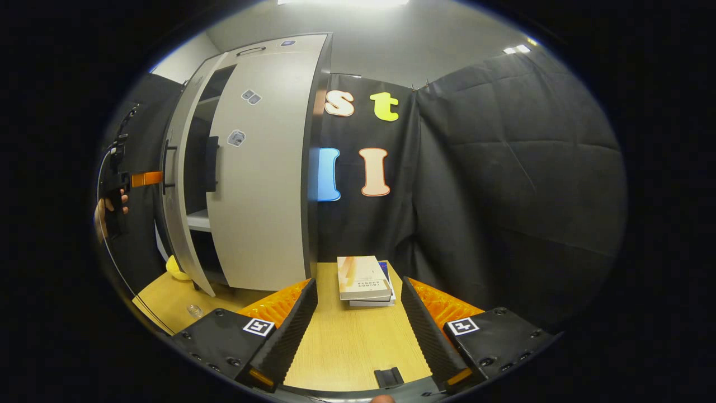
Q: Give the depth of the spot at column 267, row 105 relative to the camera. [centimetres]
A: About 31.1 cm.
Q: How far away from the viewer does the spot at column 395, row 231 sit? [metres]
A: About 1.039 m.
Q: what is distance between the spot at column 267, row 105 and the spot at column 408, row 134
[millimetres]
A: About 912 mm.
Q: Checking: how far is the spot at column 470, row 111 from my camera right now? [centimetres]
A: About 62.5 cm.
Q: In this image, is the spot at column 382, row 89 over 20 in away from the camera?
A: Yes.
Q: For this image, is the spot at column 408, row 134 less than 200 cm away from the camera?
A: Yes.
